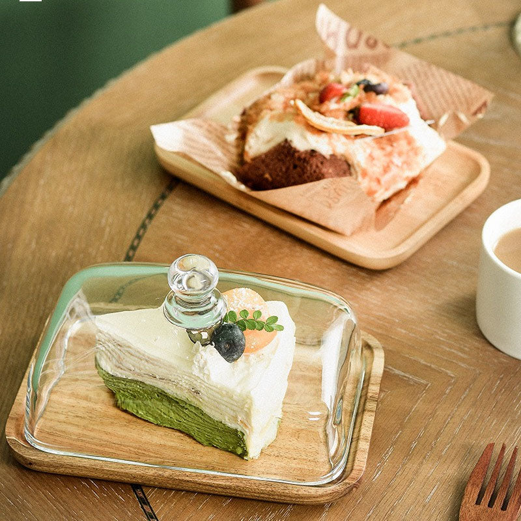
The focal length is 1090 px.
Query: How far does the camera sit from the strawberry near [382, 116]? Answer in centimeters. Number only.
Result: 75.9
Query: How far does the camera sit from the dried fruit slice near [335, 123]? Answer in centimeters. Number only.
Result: 74.9
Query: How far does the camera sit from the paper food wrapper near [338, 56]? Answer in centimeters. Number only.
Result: 86.4
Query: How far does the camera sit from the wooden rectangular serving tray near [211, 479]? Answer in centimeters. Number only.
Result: 58.3
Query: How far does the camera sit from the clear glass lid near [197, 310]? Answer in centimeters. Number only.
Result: 60.1
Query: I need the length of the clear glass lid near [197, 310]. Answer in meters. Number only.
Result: 0.189
